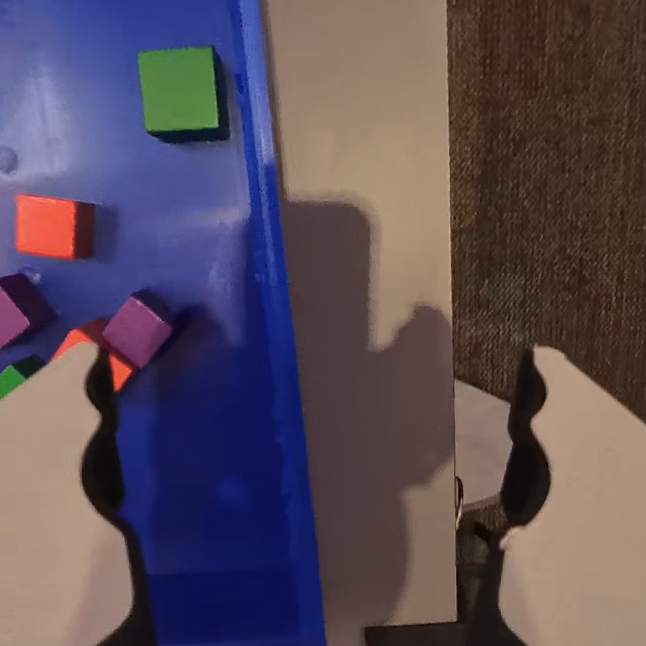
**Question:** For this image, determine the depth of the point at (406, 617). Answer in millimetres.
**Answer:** The camera is 283 millimetres from the point at (406, 617).

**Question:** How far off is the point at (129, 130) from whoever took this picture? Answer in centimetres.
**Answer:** 25.7 centimetres or so.

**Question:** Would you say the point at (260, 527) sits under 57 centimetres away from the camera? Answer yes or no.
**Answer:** Yes

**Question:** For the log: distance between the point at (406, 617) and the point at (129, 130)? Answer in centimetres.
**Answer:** Around 22.8 centimetres, point to point.

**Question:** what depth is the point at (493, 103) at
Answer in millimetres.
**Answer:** Around 972 millimetres.

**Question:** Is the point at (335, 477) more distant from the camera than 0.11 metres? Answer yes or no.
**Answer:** Yes

